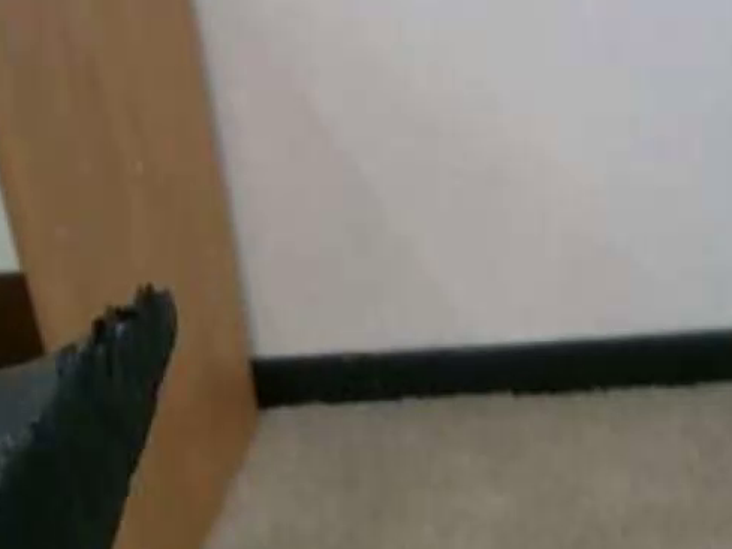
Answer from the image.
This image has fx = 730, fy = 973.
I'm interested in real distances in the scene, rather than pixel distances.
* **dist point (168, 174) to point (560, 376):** 45.5 centimetres
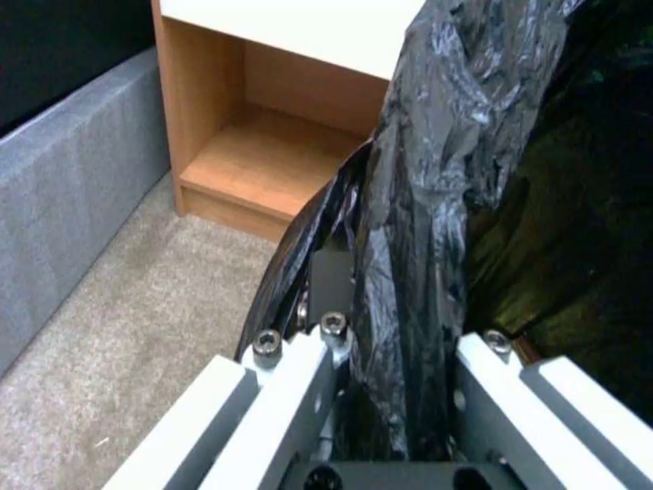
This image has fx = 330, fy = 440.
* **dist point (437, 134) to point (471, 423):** 5.7 centimetres
